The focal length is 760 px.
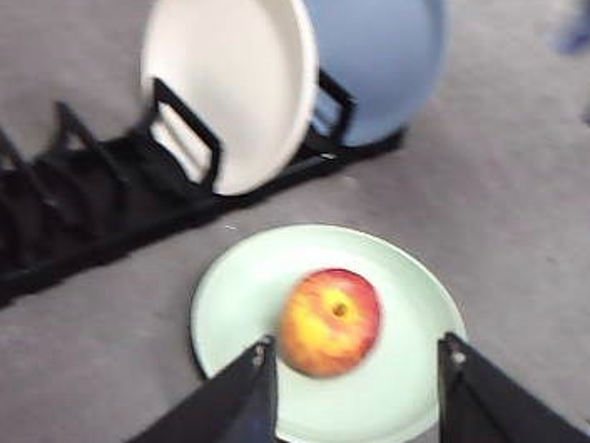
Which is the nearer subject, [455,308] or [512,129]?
[455,308]

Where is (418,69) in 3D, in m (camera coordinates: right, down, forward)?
(0.111, -0.137, 0.675)

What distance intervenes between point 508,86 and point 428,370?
0.422m

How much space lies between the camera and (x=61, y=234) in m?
0.598

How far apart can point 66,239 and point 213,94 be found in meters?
0.177

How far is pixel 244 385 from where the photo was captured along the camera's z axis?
0.110 meters

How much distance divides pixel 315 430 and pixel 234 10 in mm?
350

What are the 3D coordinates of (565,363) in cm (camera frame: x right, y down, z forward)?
(21.4, 11.3, 58.8)

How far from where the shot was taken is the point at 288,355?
532 mm

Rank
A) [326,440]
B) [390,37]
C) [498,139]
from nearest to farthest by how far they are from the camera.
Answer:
[326,440]
[390,37]
[498,139]

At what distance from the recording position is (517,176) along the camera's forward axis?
2.427 feet

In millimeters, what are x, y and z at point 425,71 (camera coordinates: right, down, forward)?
(117, -135, 670)

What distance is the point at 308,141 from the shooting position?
2.311ft

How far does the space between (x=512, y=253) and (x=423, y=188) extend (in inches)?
4.10

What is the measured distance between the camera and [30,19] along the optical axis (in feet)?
2.687

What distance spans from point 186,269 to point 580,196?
392 mm

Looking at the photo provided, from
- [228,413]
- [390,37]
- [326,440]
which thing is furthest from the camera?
[390,37]

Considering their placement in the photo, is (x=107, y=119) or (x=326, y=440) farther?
(x=107, y=119)

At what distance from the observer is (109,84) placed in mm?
760

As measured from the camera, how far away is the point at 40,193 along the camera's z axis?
21.25 inches

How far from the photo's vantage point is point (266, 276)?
601 millimetres

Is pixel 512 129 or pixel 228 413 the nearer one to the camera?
pixel 228 413

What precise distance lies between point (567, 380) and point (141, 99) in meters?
0.468
